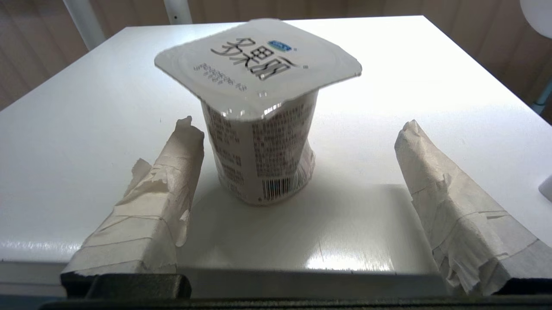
The range from the camera to pixel <47, 67> is 73.1 centimetres.
The segment joining pixel <47, 67> and pixel <40, 62> has a length of 1.7 centimetres.
Pixel <45, 25> and pixel <18, 19> sit about 5.8 centimetres from each other.
Along the camera's viewing axis, pixel <48, 15> is 64.1 centimetres out.
